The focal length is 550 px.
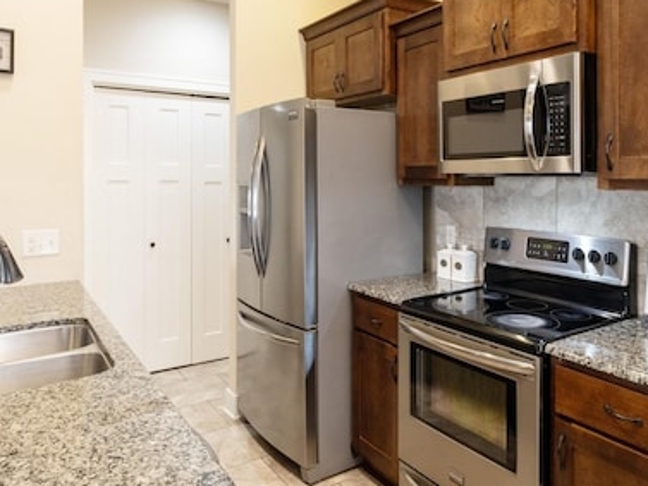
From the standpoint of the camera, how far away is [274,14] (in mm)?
3344

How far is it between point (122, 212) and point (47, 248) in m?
1.36

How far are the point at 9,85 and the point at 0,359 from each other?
4.51 ft

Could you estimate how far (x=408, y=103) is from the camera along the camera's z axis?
275 centimetres

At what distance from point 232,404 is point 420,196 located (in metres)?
1.75

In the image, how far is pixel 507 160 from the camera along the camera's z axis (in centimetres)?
206

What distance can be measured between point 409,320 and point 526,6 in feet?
4.25

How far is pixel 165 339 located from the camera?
4326mm

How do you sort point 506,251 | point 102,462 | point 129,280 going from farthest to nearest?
point 129,280, point 506,251, point 102,462

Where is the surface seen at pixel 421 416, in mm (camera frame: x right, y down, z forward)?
(399, 689, 2247)

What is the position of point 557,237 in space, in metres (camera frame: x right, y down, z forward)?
(1.00, -0.02, 2.28)

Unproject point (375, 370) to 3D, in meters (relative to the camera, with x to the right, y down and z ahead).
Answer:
(0.25, 0.59, 2.64)

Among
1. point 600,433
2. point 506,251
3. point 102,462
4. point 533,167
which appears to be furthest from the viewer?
point 506,251

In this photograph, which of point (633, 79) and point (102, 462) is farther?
point (633, 79)

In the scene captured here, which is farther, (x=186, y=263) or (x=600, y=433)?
(x=186, y=263)

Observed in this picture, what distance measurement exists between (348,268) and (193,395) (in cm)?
174

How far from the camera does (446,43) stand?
2.28 metres

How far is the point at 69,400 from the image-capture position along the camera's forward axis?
52.3 inches

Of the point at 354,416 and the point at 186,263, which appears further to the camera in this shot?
the point at 186,263

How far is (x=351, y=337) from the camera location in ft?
9.16

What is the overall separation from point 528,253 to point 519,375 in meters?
0.78

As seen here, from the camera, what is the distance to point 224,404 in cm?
370

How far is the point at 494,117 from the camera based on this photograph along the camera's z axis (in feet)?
6.93
